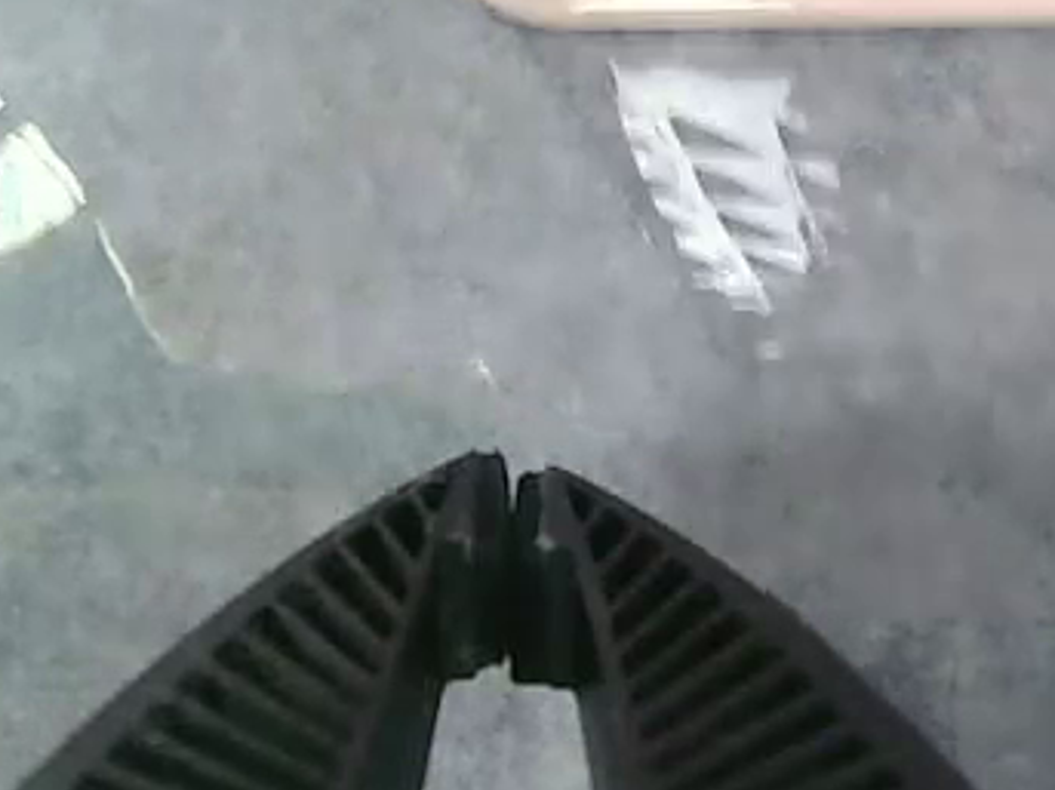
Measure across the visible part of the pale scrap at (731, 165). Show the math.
Real size ≈ 1.8 cm
Endpoints: (653, 208), (786, 136)
Size in pixels = √((786 − 653)² + (208 − 136)²) = 151 px
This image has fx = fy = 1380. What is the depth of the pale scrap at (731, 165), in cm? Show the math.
Distance from the camera = focal length × real size / size in pixels = 1380 × 1.8 / 151 = 16.5 cm
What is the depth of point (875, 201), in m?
0.16
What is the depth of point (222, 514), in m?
0.17
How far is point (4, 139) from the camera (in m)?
0.20
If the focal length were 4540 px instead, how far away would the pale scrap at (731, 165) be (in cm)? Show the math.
Distance from the camera = focal length × real size / size in pixels = 4540 × 1.8 / 151 = 54.1 cm
